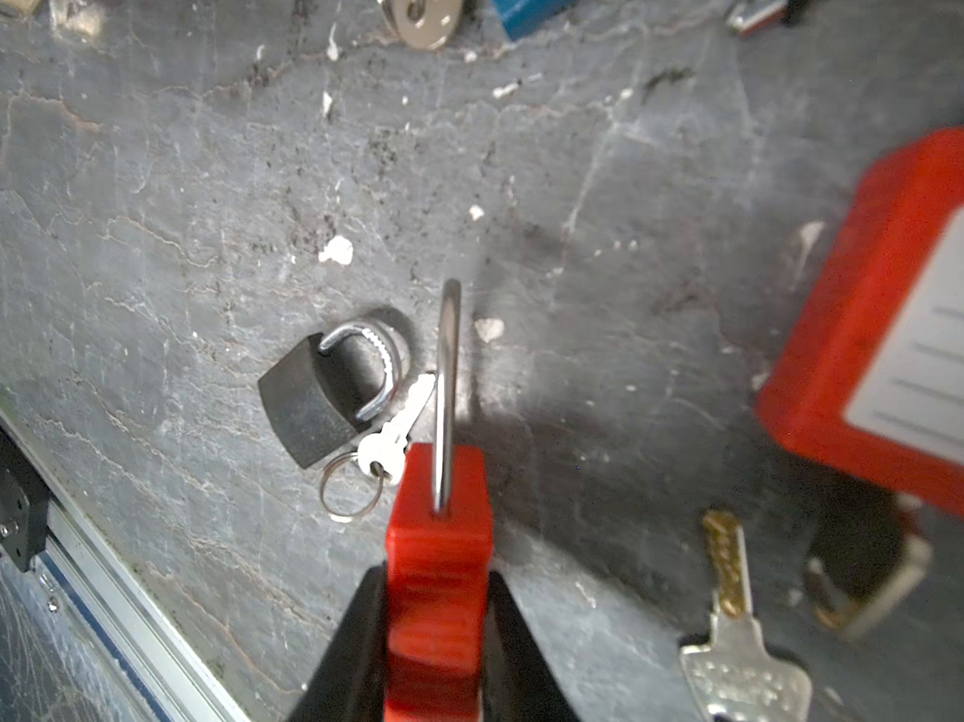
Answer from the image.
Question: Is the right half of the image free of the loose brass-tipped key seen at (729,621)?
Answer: no

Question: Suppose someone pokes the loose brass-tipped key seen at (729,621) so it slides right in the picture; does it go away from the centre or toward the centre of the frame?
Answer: away from the centre

